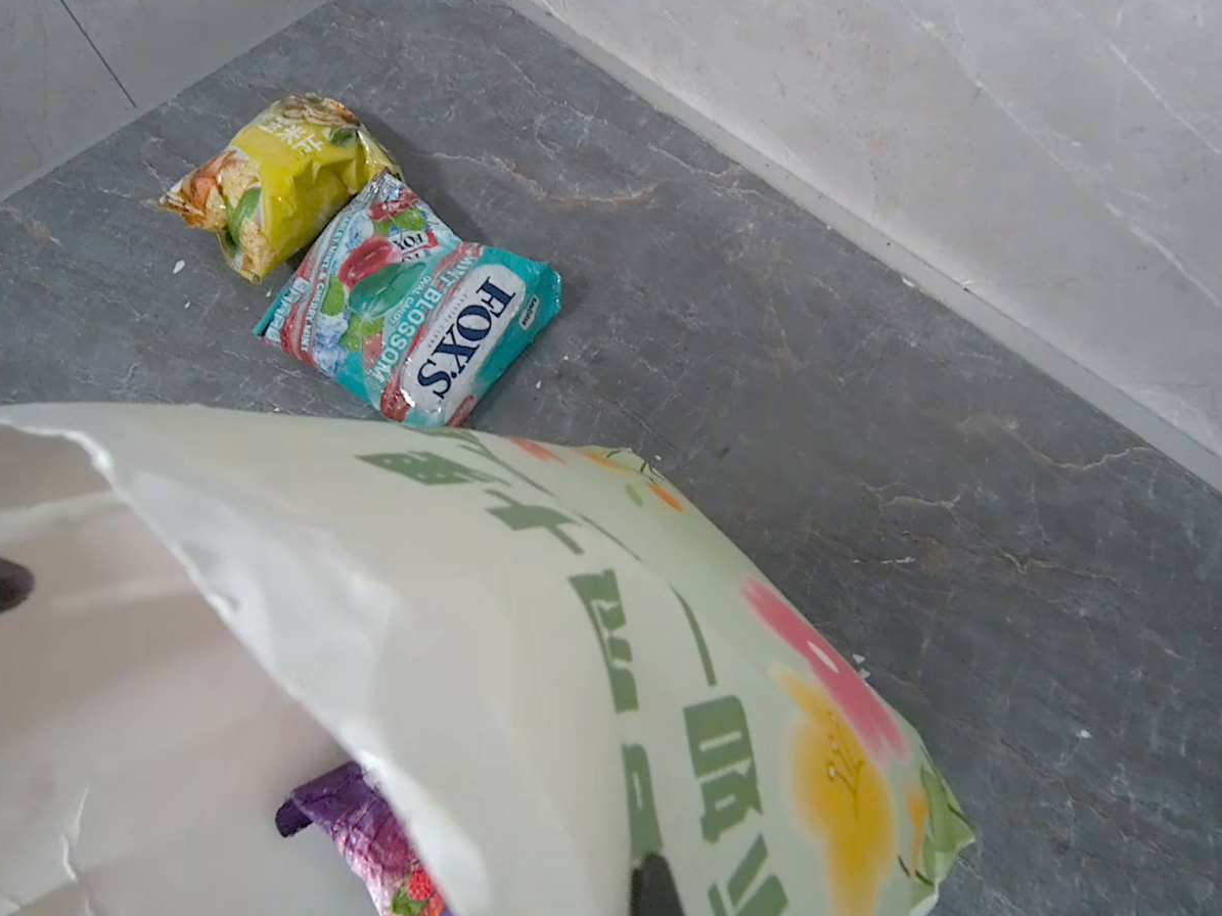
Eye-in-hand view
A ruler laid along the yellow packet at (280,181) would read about 0.111 m.
